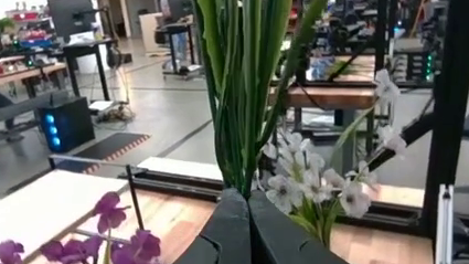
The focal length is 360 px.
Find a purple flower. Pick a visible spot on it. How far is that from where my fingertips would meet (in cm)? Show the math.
Where the fingertips would meet: at (248, 211), depth ≈ 11.0 cm
Purple flower: at (110, 212), depth ≈ 30.2 cm
Forward = object depth - fingertip depth = 30.2 - 11.0 = 19.2 cm
Right of the fingertips ≈ -9.9 cm
Down from the fingertips ≈ 3.5 cm
Straight-line distance = √(forward² + right² + down²) = √(19.2² + (-9.9)² + 3.5²) = 21.9 cm
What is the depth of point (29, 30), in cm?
431.1
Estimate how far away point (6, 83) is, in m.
3.314
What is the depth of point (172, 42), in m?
5.917
